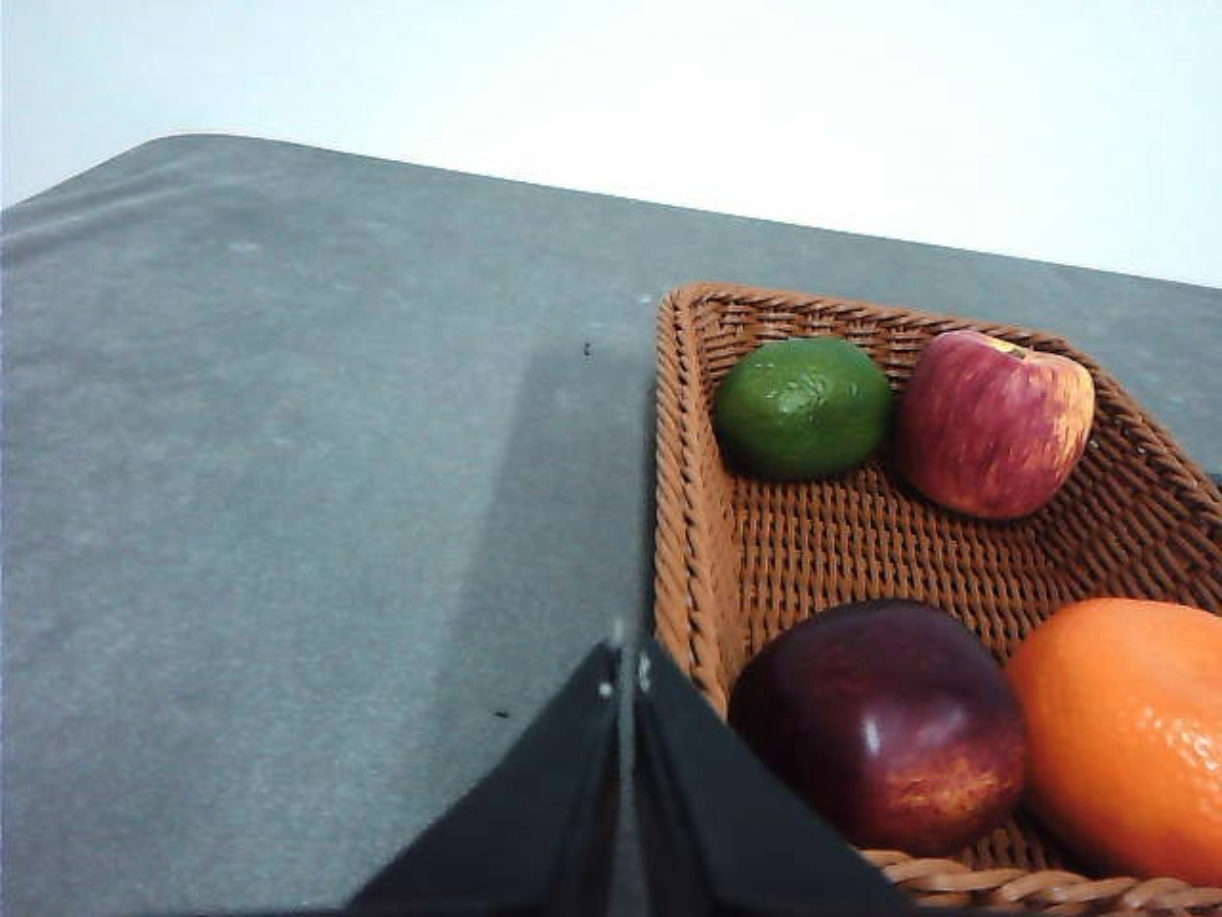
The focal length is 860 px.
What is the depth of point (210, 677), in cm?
25.4
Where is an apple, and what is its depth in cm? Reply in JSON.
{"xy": [995, 411], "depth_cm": 32.4}
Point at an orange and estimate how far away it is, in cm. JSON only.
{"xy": [1117, 677], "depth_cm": 21.5}
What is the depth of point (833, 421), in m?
0.338
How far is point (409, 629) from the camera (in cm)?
28.1
